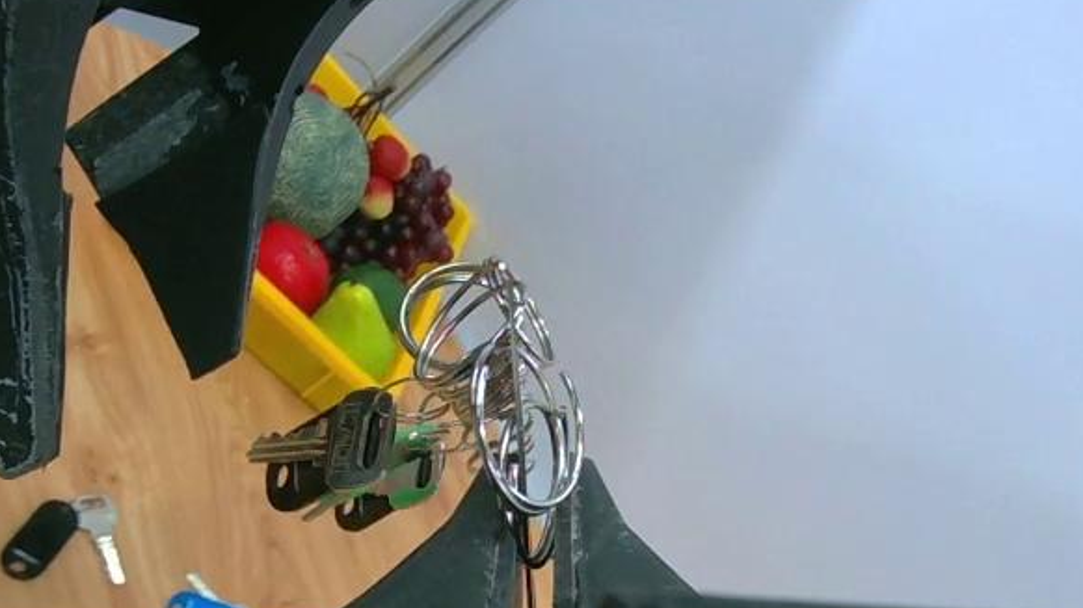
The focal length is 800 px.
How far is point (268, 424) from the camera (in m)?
0.574
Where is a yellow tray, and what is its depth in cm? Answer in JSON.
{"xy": [298, 354], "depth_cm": 58.1}
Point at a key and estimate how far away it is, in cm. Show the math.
Position in the image: (97, 510)
Endpoints: (90, 495), (120, 585)
Apparent size = sqrt((120 - 90)**2 + (585 - 495)**2) = 95 px
Actual size ~ 5.3 cm
Distance from the camera = focal length * actual size / apparent size = 800 * 5.3 / 95 = 44.6 cm
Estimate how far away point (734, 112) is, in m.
0.747
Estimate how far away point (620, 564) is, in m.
0.092
